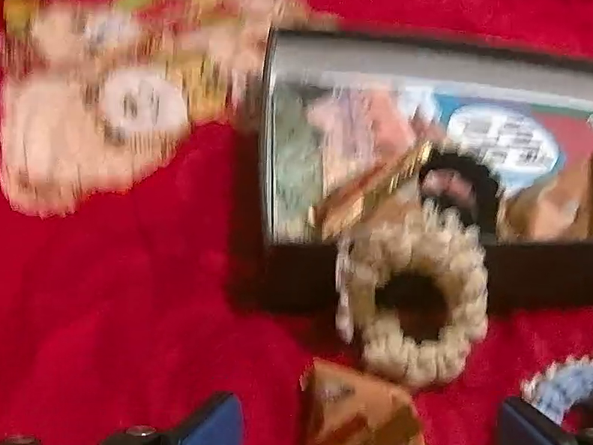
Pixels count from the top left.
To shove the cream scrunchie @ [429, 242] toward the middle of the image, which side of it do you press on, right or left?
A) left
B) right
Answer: B
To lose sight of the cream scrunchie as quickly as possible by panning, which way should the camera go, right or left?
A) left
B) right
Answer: A
